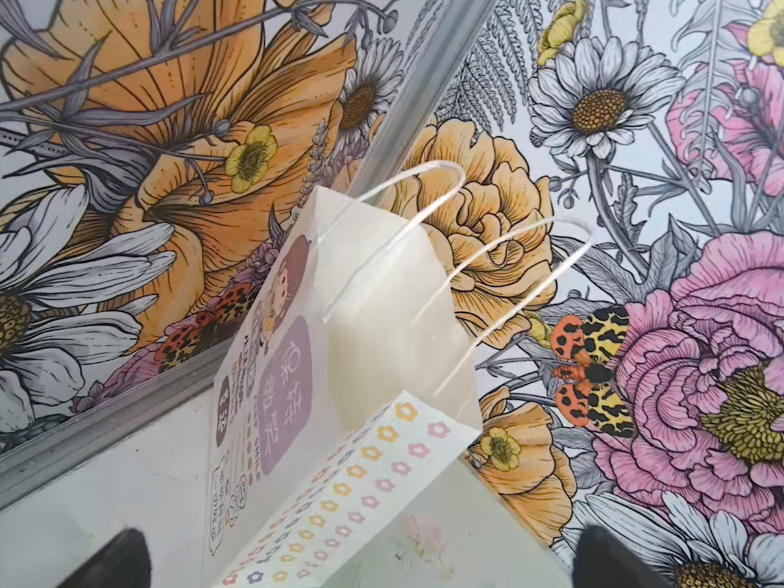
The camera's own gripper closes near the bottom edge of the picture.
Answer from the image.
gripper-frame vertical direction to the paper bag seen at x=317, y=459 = down
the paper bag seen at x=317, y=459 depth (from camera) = 24 cm
